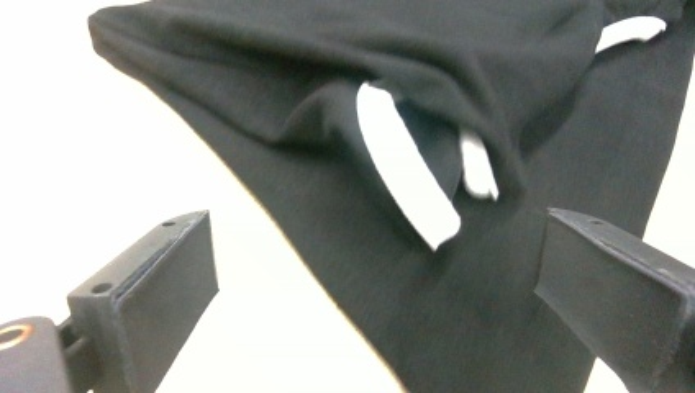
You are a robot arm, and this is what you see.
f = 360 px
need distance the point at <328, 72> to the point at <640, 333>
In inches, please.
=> Approximately 6.5 inches.
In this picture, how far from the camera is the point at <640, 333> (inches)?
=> Approximately 2.5 inches.
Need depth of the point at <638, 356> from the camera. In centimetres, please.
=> Approximately 6.5 centimetres.
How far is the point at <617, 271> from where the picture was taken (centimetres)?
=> Approximately 6.8 centimetres.
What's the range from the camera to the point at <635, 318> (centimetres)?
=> Approximately 6.5 centimetres.
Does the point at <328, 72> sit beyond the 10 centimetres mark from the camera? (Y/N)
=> Y.
